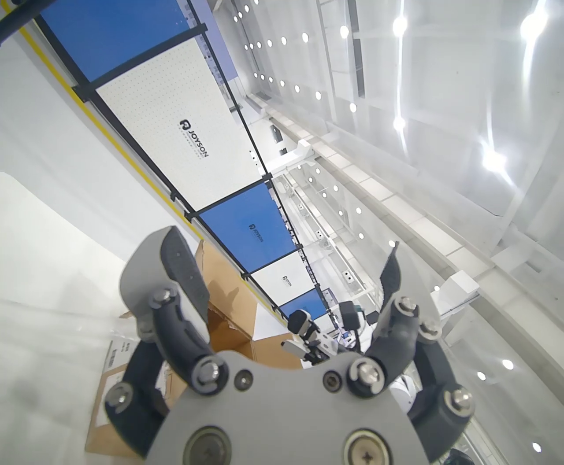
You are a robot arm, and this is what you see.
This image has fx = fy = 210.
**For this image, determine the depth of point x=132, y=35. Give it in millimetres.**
Depth: 1506 millimetres.

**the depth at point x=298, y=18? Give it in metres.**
I'd estimate 6.061 metres.

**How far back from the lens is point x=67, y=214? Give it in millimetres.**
Estimated at 1057 millimetres.

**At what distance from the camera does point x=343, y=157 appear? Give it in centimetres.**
It's about 771.6 centimetres away.

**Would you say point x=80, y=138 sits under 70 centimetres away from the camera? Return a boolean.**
False

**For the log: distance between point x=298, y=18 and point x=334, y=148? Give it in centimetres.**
That's roughly 410.6 centimetres.

